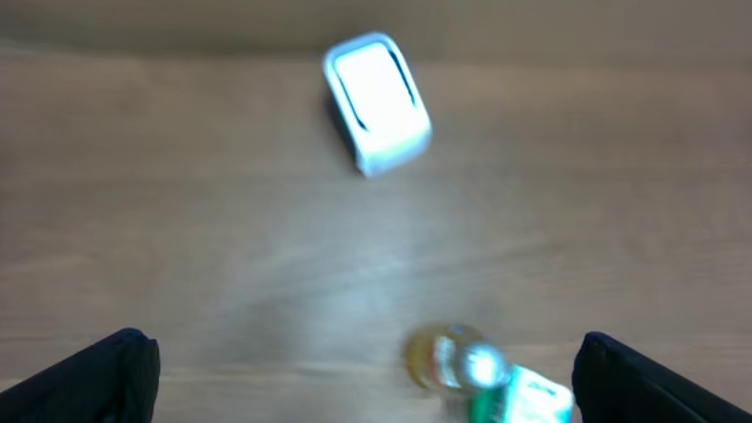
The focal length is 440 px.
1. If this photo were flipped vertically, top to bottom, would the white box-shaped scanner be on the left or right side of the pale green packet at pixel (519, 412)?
left
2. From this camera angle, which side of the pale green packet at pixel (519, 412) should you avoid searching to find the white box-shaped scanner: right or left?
right
